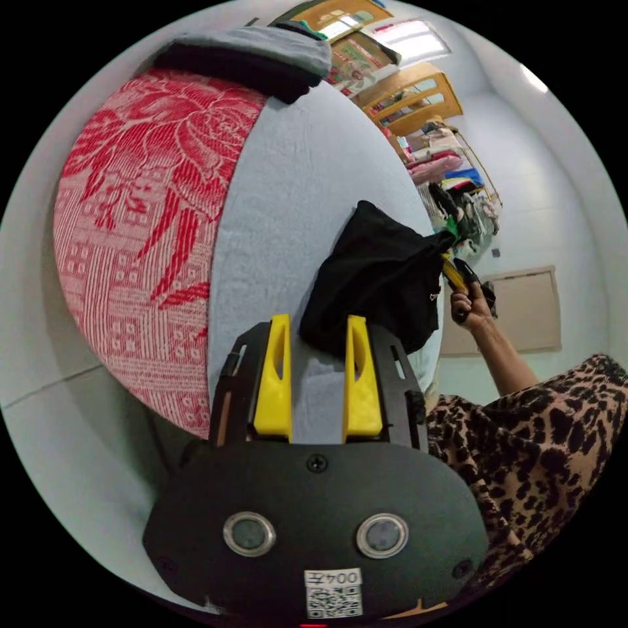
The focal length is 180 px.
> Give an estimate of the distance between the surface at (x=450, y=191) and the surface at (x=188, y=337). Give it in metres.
~2.429 metres
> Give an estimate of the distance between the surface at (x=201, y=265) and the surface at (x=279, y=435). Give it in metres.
~0.138 metres
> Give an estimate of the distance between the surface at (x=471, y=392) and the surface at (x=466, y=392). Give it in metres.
~0.074 metres
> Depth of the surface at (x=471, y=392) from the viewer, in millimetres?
Approximately 1760 millimetres.
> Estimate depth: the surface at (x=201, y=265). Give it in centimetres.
It's 13.0 centimetres away.
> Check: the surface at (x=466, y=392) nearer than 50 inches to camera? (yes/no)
No.
